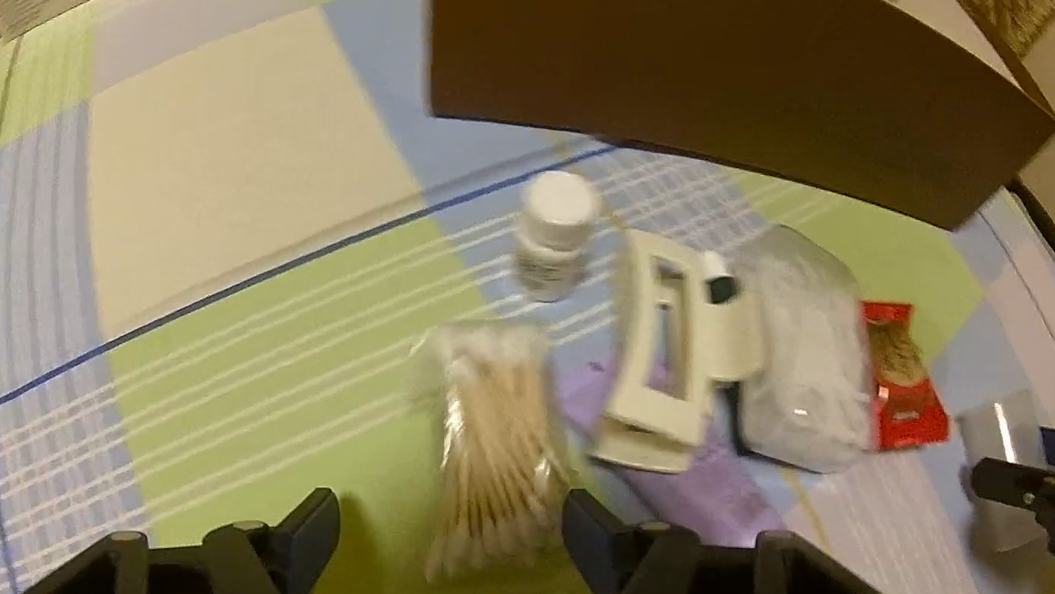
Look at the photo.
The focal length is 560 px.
**Question:** Someone wants to drag the white bottle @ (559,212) to the red snack packet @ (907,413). Do they drag it right or left in the picture?
[a] right
[b] left
**Answer:** [a] right

**Question:** Quick one: in the image, is the red snack packet right of the brown box @ (602,18) or left of it?
[a] right
[b] left
**Answer:** [a] right

**Question:** Compared to the brown box @ (602,18), which way vertically is the white bottle in the image, down or up?
[a] up
[b] down
**Answer:** [b] down

**Question:** Would the robot find the white bottle too wide for its fingers, which open to 0.05 m?
[a] Yes
[b] No
**Answer:** [b] No

**Question:** To get the red snack packet onto the white bottle, is the required image direction down or up?
[a] down
[b] up
**Answer:** [b] up

